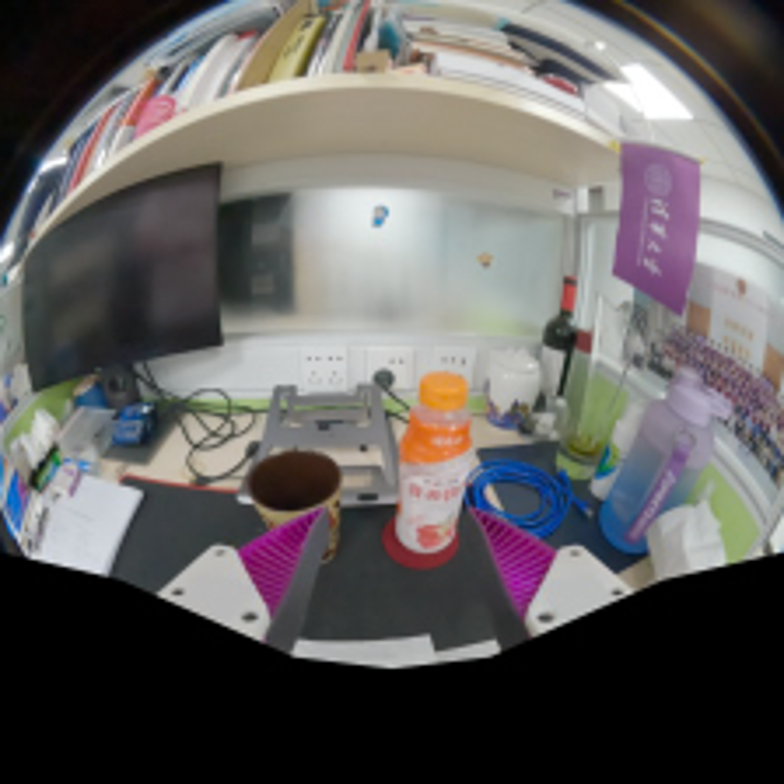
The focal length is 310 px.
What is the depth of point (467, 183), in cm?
44.5
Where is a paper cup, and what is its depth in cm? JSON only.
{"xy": [288, 484], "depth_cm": 30.5}
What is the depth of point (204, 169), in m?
0.318
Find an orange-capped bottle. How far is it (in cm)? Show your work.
Pixel: (435, 460)
Edge pixels: (401, 466), (468, 473)
Size in pixels = sqrt((468 - 401)^2 + (473 - 466)^2) = 67 px
Actual size: about 5.6 cm
Depth = focal length * actual size / size in pixels = 310 * 5.6 / 67 = 25.9 cm
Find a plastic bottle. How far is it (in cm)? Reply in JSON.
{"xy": [624, 432], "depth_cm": 30.5}
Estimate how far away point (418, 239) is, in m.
0.488
